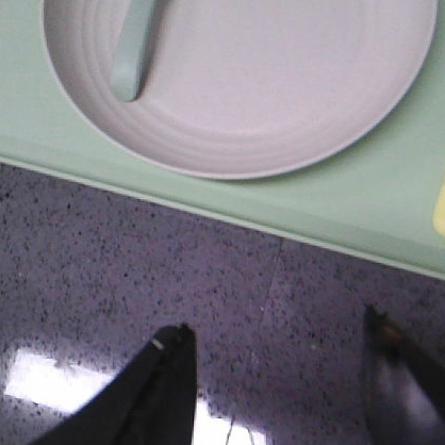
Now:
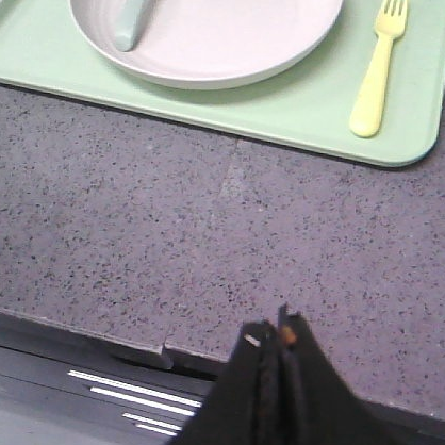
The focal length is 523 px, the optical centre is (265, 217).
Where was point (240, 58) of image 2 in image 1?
[281, 100]
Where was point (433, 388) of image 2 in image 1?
out of view
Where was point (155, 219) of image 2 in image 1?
hidden
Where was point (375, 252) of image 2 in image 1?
out of view
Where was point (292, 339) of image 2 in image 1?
on the gripper
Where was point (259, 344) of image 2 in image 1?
on the gripper
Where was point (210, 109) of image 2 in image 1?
[244, 188]
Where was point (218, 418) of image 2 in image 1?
on the gripper
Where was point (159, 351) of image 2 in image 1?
out of view
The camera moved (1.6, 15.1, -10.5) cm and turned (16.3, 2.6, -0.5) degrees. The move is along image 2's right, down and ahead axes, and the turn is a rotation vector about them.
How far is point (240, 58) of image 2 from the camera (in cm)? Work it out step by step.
Match in image 1: (281, 100)
Lens distortion: small
Corrected for the turn = (281, 100) rotated by (-16.3, -2.6, 0.5) degrees = (257, 251)
Disparity in y = 251 − 58 = 193 px
Pixels from centre = 251 − 217 = 34 px
Depth = (focal length × move down − pixels from centre × move ahead) / disparity = (523 × 15.1 − 34 × (-10.5)) / 193 = (7897.3 − (-357)) / 193 = 8254.3 / 193 = 42.8 cm
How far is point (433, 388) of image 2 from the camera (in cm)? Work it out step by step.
Match in image 1: out of view, so can't triangulate
Estimated depth ≈ 29.6 cm
